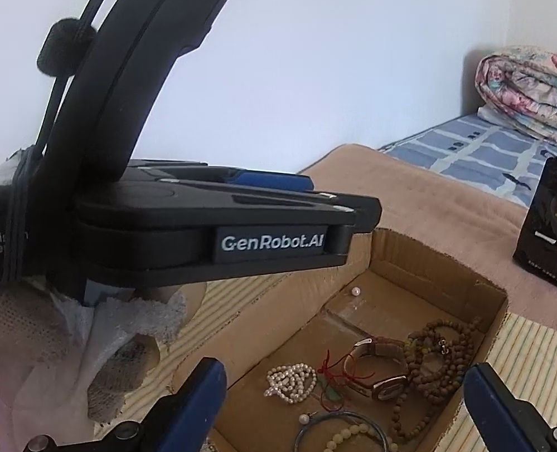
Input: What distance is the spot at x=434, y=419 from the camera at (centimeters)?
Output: Approx. 22.3cm
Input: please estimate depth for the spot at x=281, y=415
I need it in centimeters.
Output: Approx. 24.6cm
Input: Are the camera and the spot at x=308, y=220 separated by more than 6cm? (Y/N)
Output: Y
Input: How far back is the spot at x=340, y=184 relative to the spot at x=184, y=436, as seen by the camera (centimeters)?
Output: Approx. 49.3cm
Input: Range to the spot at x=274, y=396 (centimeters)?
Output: Approx. 26.2cm
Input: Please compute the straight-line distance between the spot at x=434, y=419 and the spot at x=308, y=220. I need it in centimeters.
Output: Approx. 23.0cm
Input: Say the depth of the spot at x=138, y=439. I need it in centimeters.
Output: Approx. 6.9cm
